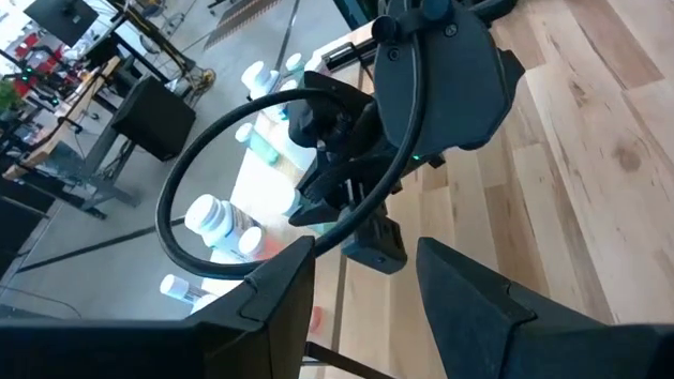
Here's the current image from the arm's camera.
Which has more distance from the camera: the spot at [473, 47] or the spot at [122, 46]?
Answer:
spot at [122, 46]
Give the 3D distance separating the spot at [406, 111] and the spot at [488, 193]. I need it in m.
Answer:
0.32
How far apart are the spot at [32, 92] and the spot at [44, 186] in real space, point to point in m?
Answer:
0.90
How much further away from here is the spot at [32, 92] than the spot at [406, 111] in m?
Answer:
2.89
